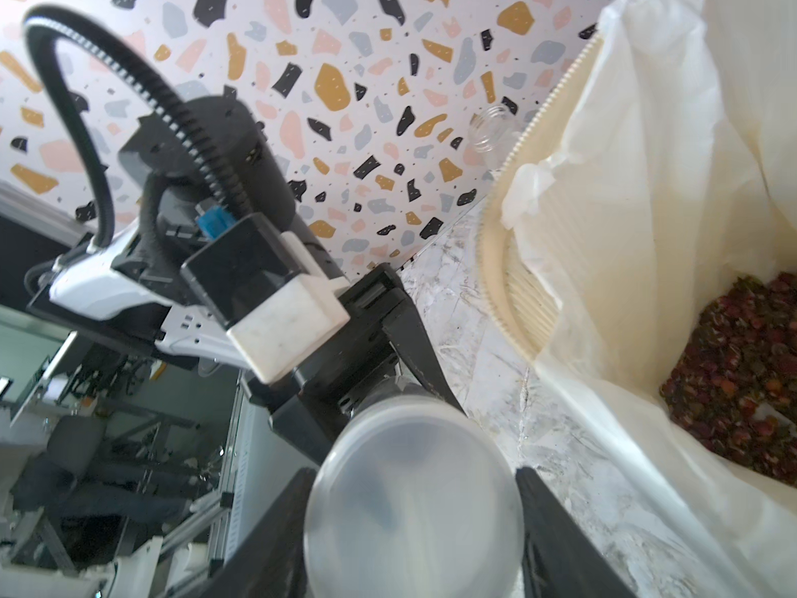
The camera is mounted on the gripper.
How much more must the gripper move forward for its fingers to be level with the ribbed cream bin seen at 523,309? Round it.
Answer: It's 6 centimetres.
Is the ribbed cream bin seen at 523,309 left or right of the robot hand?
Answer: Right, judging by the image.
